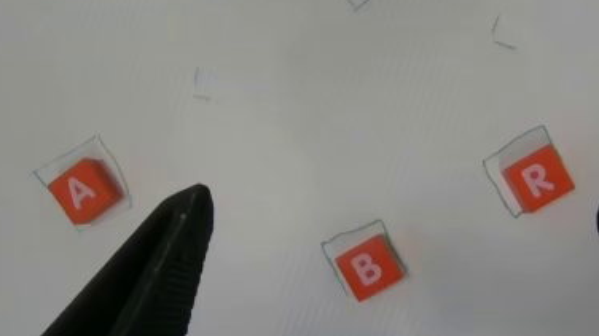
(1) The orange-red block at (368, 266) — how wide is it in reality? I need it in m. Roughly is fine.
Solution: 0.03 metres.
